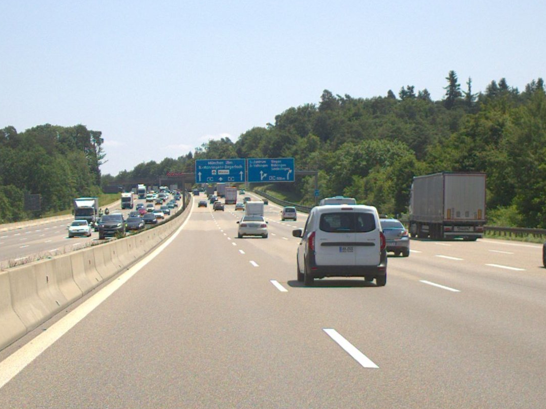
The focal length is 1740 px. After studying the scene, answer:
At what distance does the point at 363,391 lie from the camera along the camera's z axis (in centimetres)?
1524

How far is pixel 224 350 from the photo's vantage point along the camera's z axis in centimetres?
1979

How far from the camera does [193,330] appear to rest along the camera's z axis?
23212mm

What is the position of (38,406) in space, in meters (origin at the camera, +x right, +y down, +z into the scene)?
(-1.87, 1.60, 13.80)

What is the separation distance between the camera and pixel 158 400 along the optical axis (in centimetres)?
1438

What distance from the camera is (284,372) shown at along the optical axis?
55.8 ft

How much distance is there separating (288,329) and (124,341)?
314 cm

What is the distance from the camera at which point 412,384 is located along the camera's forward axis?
15826 mm

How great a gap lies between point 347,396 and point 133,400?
187 cm

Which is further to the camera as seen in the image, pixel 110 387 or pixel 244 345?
pixel 244 345

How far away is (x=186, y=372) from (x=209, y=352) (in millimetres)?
2317

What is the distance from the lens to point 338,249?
3673cm

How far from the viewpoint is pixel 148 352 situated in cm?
1912

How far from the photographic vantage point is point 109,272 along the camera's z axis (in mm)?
38144

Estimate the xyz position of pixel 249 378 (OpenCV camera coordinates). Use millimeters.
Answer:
(-223, 1634, 16383)

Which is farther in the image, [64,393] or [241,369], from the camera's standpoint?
[241,369]

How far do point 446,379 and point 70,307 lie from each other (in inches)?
460

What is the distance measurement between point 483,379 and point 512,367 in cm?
139

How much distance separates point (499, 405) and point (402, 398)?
0.87 m

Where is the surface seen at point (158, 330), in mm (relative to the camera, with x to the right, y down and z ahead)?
(-1526, 1663, 23134)

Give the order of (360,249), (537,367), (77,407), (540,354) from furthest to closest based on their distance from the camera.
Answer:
(360,249) > (540,354) > (537,367) > (77,407)

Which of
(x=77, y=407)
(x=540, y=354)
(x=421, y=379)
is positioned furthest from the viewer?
(x=540, y=354)

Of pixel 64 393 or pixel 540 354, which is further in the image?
pixel 540 354
